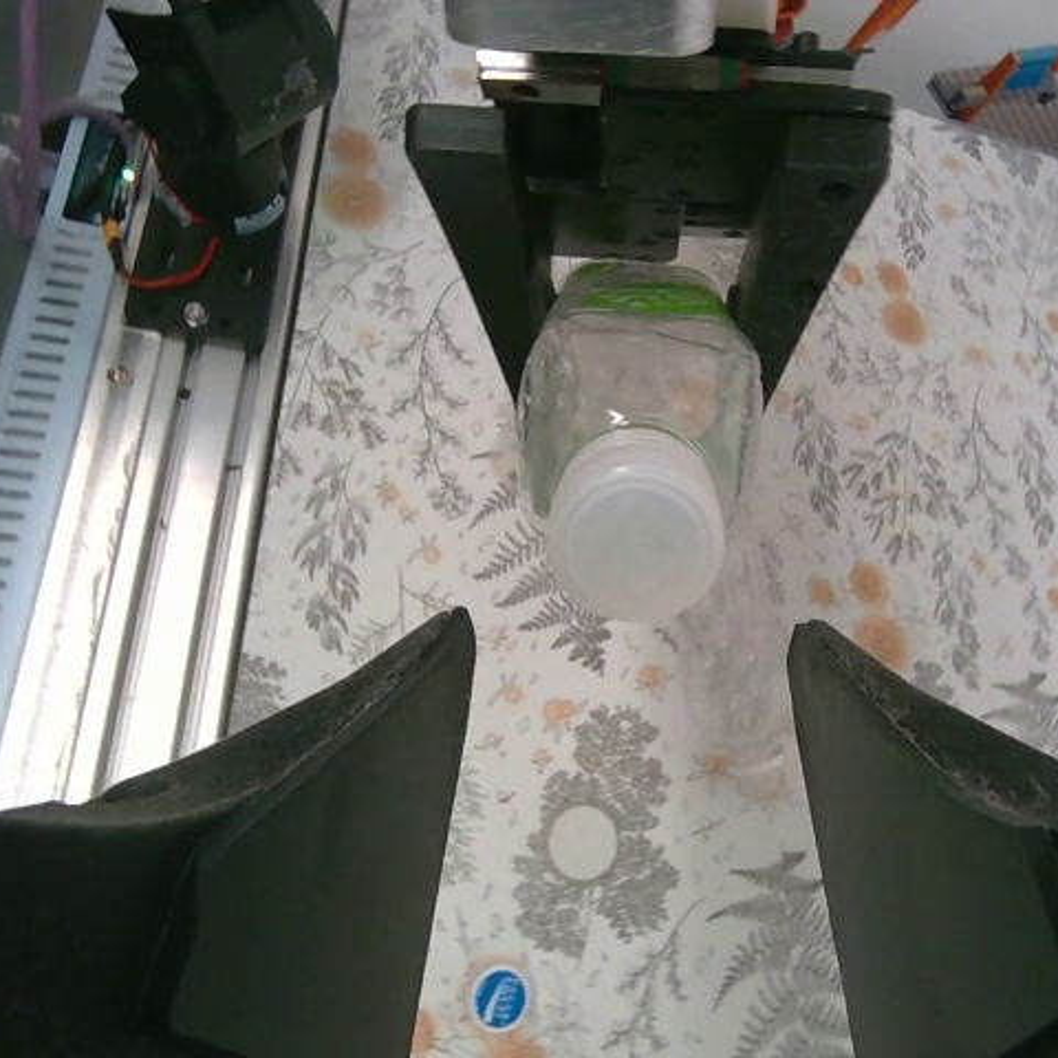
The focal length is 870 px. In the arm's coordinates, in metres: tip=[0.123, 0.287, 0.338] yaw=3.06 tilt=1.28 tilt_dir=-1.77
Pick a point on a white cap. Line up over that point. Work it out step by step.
White cap: pixel (635, 523)
Spot straight below the gripper: (404, 793)
Gap right in the image: about 0.000 m
Gap up in the image: about 0.020 m
Image right, in the arm's axes = (cos(yaw), sin(yaw)) = (cos(3.06), sin(3.06)) = (-0.997, 0.082)
Image up, in the arm's axes = (-sin(yaw), cos(yaw)) = (-0.082, -0.997)
Move = gap right * image right + gap up * image up = 0.000 * (-0.997, 0.082) + 0.020 * (-0.082, -0.997) = (-0.002, -0.020) m
Goal = tip + move = (0.123, 0.287) + (-0.002, -0.020) = (0.121, 0.267) m
Distance to move = sqrt((-0.002)^2 + (-0.020)^2) = 0.02010 m
Lined up before moving (within 0.02 m)? 0.02010 >= 0.02, so no
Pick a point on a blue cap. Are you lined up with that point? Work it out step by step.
Blue cap: pixel (499, 999)
Spot straight below the gripper: (404, 793)
Gap right in the image: about 0.054 m
Gap up in the image: about -0.094 m
Image right, in the arm's axes = (cos(yaw), sin(yaw)) = (cos(3.06), sin(3.06)) = (-0.997, 0.082)
Image up, in the arm's axes = (-sin(yaw), cos(yaw)) = (-0.082, -0.997)
Move = gap right * image right + gap up * image up = 0.054 * (-0.997, 0.082) + (-0.094) * (-0.082, -0.997) = (-0.046, 0.098) m
Goal = tip + move = (0.123, 0.287) + (-0.046, 0.098) = (0.077, 0.385) m
Distance to move = sqrt((-0.046)^2 + 0.098^2) = 0.108 m
Lined up (within 0.02 m)? 0.108 >= 0.02, so no
